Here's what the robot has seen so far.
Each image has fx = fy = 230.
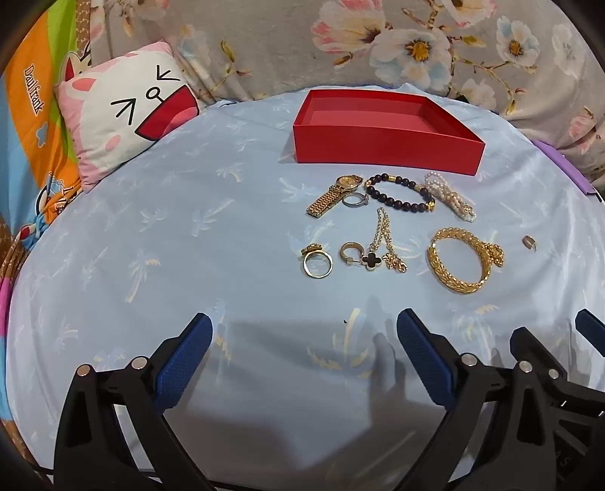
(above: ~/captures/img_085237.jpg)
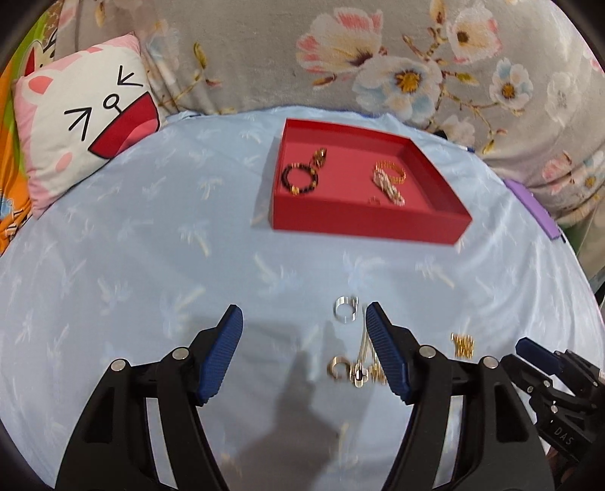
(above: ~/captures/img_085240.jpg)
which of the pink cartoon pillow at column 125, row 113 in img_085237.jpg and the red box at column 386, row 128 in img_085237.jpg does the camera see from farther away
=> the pink cartoon pillow
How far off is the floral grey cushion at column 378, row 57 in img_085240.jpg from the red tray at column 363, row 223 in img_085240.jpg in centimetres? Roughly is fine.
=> 42 centimetres
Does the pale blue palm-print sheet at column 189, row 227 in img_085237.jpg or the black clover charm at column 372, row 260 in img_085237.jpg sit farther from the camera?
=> the pale blue palm-print sheet
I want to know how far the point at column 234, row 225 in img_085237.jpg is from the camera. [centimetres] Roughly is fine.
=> 20 centimetres
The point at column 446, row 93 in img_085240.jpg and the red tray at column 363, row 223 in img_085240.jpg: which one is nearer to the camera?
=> the red tray at column 363, row 223 in img_085240.jpg
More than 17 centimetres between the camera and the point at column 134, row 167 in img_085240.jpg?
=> yes
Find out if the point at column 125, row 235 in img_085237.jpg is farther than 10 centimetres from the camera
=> yes
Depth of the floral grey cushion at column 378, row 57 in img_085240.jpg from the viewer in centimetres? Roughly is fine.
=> 36 centimetres
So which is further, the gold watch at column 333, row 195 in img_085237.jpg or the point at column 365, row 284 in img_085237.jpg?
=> the gold watch at column 333, row 195 in img_085237.jpg
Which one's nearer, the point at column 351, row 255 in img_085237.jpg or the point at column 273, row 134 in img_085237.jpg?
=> the point at column 351, row 255 in img_085237.jpg
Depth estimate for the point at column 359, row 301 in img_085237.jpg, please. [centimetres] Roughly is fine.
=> 14 centimetres
